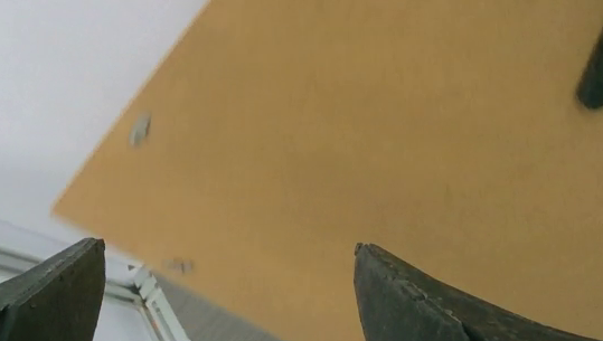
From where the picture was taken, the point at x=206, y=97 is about 24.2 cm away.
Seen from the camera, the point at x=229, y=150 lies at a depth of 26.0 cm.
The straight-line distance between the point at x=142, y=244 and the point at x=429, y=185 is 17.6 cm.
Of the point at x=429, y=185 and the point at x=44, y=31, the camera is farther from the point at x=44, y=31.
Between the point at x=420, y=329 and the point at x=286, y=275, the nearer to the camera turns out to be the point at x=420, y=329.
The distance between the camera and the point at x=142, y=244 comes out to 29.6 cm.
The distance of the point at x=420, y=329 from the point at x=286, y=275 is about 22.3 cm.
